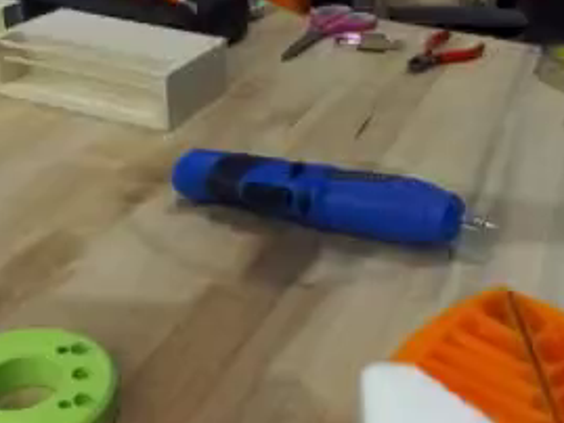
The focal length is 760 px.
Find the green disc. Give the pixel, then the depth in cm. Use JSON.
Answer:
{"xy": [19, 403], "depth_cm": 37.9}

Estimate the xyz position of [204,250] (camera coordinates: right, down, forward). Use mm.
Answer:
(-51, 26, 511)

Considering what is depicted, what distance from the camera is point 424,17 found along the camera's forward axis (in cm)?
115.6

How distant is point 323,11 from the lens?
977 mm

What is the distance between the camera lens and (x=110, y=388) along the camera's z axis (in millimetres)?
368

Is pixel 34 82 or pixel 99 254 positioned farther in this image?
pixel 34 82

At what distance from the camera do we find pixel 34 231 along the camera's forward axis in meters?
0.525

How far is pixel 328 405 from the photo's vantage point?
38.8cm

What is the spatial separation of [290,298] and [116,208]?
16.2 centimetres

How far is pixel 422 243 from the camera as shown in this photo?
20.03 inches

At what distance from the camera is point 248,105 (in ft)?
2.392

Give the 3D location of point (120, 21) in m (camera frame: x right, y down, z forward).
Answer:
(-0.153, -0.181, 0.755)

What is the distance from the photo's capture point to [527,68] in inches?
33.88

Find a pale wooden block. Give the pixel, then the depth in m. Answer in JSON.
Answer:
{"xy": [97, 65], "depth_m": 0.689}

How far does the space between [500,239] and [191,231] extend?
21.8cm

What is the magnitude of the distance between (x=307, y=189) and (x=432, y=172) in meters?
0.153

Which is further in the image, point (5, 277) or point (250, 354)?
point (5, 277)

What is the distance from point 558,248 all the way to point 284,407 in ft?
0.830

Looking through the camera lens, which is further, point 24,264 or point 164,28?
point 164,28
